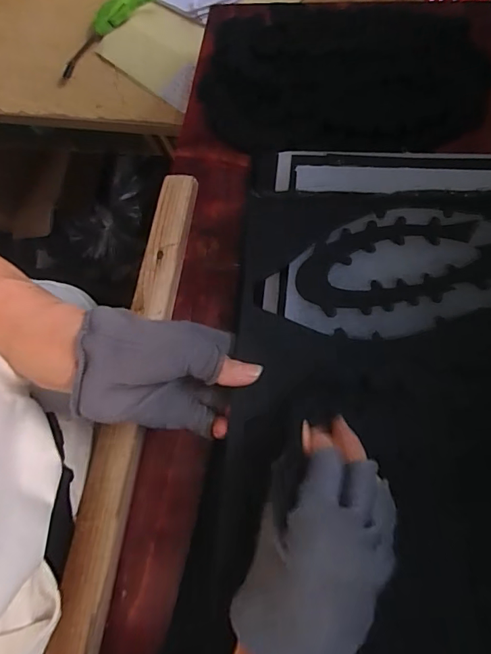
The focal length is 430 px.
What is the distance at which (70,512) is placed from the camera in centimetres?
41.0

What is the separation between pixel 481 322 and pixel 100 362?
274 millimetres

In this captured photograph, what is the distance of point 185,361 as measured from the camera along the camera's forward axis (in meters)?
0.304

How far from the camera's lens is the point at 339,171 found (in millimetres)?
362

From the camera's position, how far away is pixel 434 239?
1.103ft

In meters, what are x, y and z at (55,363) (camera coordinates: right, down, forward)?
(-0.118, 0.016, 0.306)

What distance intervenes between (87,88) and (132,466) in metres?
0.523

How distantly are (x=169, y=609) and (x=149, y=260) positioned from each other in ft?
0.905

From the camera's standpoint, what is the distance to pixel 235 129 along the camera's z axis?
45.5 cm

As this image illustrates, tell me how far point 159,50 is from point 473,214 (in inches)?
20.97

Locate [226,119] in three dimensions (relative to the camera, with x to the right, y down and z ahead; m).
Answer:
(-0.023, -0.240, 0.457)

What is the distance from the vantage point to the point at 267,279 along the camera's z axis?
35.7 cm

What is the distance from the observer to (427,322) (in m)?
0.329

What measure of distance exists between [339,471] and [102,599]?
0.238m

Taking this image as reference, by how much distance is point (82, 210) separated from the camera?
3.575 ft

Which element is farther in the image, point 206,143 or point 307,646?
point 206,143

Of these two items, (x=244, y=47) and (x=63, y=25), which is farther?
(x=63, y=25)

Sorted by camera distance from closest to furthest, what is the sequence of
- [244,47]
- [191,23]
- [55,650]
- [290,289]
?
[290,289] < [55,650] < [244,47] < [191,23]

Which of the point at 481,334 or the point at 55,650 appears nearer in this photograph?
the point at 481,334

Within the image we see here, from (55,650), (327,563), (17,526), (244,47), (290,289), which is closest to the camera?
(327,563)

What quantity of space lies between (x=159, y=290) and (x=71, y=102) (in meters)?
0.380

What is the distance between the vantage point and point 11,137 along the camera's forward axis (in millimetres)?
770

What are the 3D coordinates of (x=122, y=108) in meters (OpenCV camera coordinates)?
(-0.179, -0.321, 0.590)
